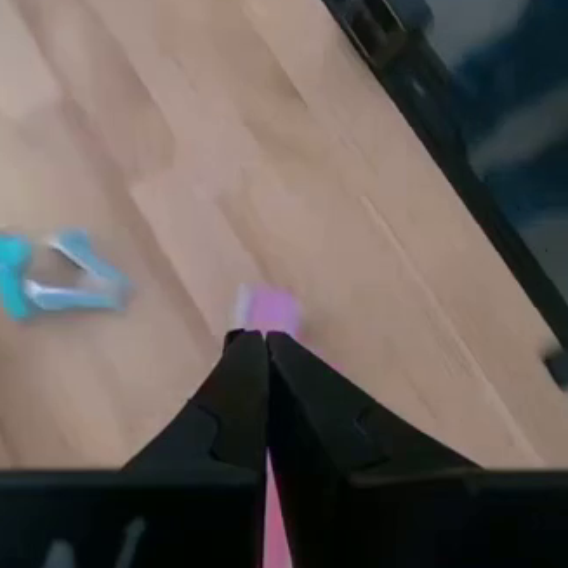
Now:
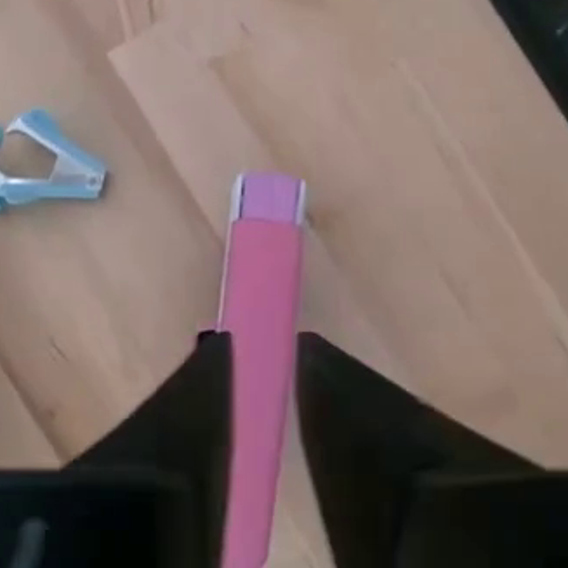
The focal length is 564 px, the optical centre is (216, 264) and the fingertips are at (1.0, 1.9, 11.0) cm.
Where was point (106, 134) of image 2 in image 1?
[125, 254]
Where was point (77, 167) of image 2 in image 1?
[102, 281]
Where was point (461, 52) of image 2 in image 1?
[417, 202]
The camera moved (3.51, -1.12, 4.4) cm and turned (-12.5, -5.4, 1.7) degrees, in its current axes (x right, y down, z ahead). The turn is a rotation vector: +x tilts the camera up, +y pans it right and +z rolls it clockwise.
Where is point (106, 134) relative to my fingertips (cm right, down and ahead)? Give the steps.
Match in image 1: (125, 254)
Lens distortion: small
With the camera's turn undone = (125, 254) rotated by (12.5, 5.4, -1.7) degrees = (175, 131)
Shift in x = 175 - 106 = 69 px
Pixels from centre = 175 - 216 = -41 px
Depth = (focal length * move right - pixels from centre * move ahead) / shift = (564 * 3.51 - (-41) * 4.4) / 69 = (1979.64 - (-180.4)) / 69 = 2160.04 / 69 = 31.3 cm
Right of the camera = (x - centre x) * depth / focal length = (106 - 216) * 31.3 / 564 = -6.1 cm
Down from the camera = (y - centre y) * depth / focal length = (134 - 264) * 31.3 / 564 = -7.2 cm
Offset = (right, down, depth) - fingertips = (-6.1, -7.2, 31.3) - (1.0, 1.9, 11.0) = (-7.1, -9.1, 20.3) cm
Between the fingers? no
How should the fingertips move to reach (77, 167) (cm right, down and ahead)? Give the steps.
Match in image 1: (102, 281)
Lens distortion: small
With the camera's turn undone = (102, 281) rotated by (12.5, 5.4, -1.7) degrees = (154, 160)
Shift in x = 154 - 77 = 77 px
Pixels from centre = 154 - 216 = -62 px
Depth = (focal length * move right - pixels from centre * move ahead) / shift = (564 * 3.51 - (-62) * 4.4) / 77 = (1979.64 - (-272.8)) / 77 = 2252.44 / 77 = 29.3 cm
Right of the camera = (x - centre x) * depth / focal length = (77 - 216) * 29.3 / 564 = -7.2 cm
Down from the camera = (y - centre y) * depth / focal length = (167 - 264) * 29.3 / 564 = -5.0 cm
Offset = (right, down, depth) - fingertips = (-7.2, -5.0, 29.3) - (1.0, 1.9, 11.0) = (-8.2, -6.9, 18.3) cm
Between the fingers? no
